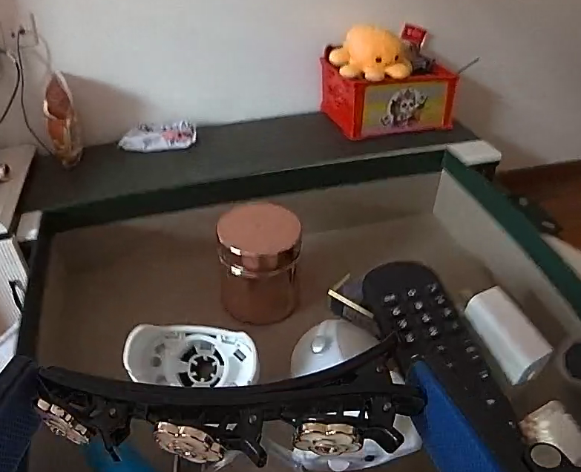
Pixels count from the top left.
distant one of the spot at (x=1, y=128), the spot at (x=486, y=216): the spot at (x=1, y=128)
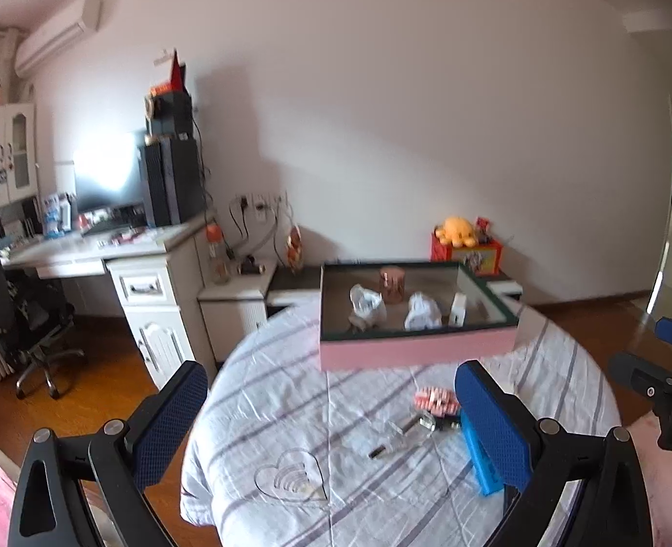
distant one of the spot at (x=501, y=342), the spot at (x=81, y=298): the spot at (x=81, y=298)
